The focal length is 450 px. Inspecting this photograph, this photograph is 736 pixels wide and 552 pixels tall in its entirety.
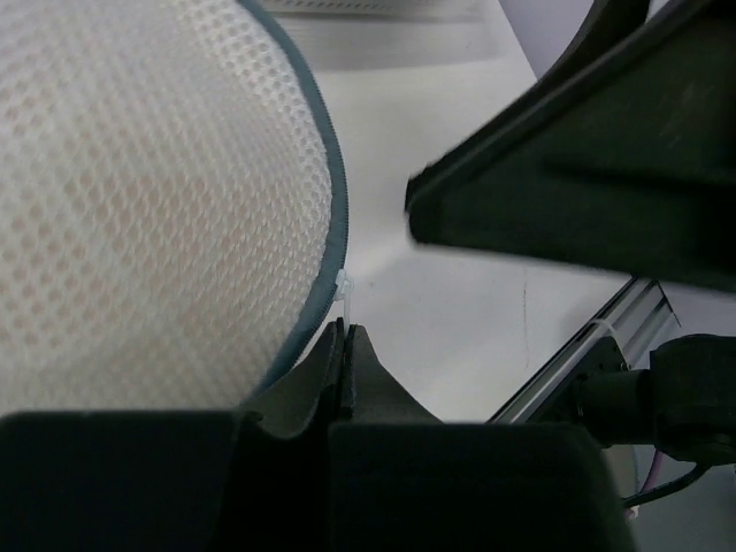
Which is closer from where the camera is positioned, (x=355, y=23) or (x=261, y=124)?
(x=261, y=124)

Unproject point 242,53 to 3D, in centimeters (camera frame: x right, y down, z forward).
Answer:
(-3.6, -6.6, 13.1)

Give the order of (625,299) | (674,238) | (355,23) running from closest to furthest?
(674,238) → (355,23) → (625,299)

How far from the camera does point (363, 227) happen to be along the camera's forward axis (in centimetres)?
33.9

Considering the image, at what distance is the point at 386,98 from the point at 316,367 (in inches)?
13.54

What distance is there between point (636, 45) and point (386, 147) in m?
0.293

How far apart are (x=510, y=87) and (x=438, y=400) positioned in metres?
0.391

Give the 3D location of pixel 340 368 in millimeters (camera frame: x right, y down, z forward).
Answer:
(-6, 21, 103)

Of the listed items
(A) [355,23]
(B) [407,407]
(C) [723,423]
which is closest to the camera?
(B) [407,407]

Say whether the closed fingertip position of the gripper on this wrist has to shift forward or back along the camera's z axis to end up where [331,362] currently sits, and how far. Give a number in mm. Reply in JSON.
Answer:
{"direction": "back", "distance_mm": 43}

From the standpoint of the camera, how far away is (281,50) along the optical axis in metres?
0.139

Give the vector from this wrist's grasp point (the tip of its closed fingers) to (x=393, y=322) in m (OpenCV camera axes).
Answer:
(0.026, 0.014, 0.181)

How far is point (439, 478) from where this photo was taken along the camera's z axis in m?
0.031

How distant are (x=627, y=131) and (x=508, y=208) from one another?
0.099 feet

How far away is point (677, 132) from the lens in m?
0.098

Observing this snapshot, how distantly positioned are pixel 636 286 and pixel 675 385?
28.5cm

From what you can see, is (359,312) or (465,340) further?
(465,340)

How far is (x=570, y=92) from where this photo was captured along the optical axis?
99mm

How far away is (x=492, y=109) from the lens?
494 millimetres

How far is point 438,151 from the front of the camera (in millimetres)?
417

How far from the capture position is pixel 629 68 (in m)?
0.096

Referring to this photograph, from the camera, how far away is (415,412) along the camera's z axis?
0.261ft

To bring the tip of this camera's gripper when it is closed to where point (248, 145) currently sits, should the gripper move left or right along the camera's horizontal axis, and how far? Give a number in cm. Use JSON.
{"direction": "left", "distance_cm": 2.7}

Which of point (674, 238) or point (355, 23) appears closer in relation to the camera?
point (674, 238)

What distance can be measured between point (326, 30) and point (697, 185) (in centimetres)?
34.8

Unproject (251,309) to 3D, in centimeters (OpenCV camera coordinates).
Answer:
(-3.2, 0.9, 12.7)

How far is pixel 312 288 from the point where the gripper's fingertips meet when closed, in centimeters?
2.2
